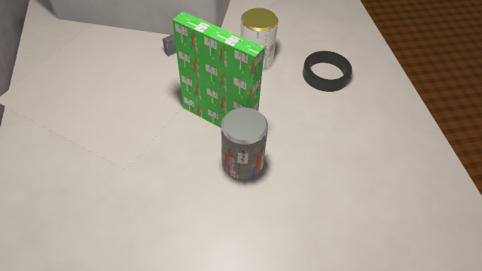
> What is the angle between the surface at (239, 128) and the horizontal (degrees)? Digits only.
0
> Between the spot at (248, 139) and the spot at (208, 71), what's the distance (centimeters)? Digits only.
14.0
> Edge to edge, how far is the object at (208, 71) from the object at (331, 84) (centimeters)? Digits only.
17.3
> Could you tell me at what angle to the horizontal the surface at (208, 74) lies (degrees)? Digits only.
90
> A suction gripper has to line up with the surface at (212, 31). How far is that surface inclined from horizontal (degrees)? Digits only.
1
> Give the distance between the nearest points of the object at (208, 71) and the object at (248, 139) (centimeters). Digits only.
0.8
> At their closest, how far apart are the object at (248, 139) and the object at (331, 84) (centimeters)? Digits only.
20.3
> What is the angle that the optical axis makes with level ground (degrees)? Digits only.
52
